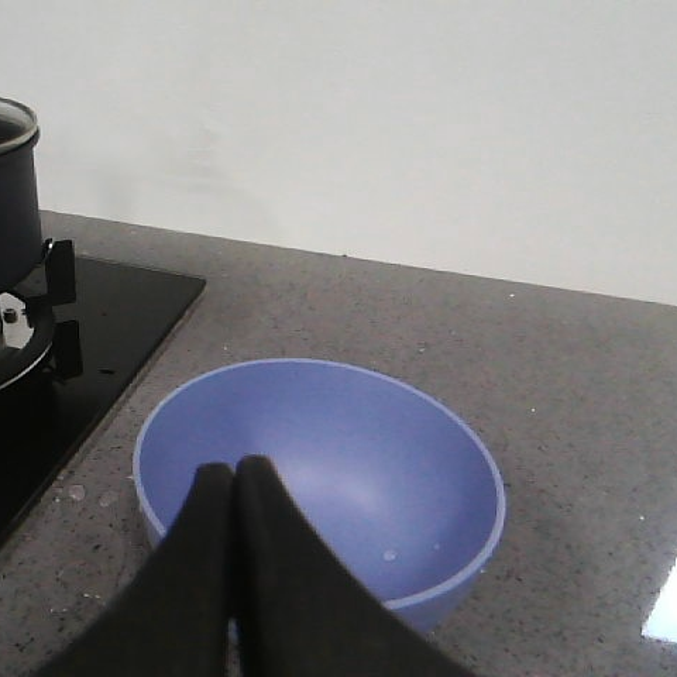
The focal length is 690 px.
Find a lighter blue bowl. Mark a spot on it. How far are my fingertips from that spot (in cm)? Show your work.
Where the fingertips would meet: at (242, 511), depth ≈ 11.7 cm
Lighter blue bowl: at (388, 473), depth ≈ 33.7 cm
Forward = object depth - fingertip depth = 33.7 - 11.7 = 22.0 cm
Right of the fingertips ≈ 7.3 cm
Down from the fingertips ≈ 4.1 cm
Straight-line distance = √(forward² + right² + down²) = √(22.0² + 7.3² + 4.1²) = 23.5 cm
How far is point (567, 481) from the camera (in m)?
0.388
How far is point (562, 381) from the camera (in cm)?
47.7
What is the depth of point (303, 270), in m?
0.613
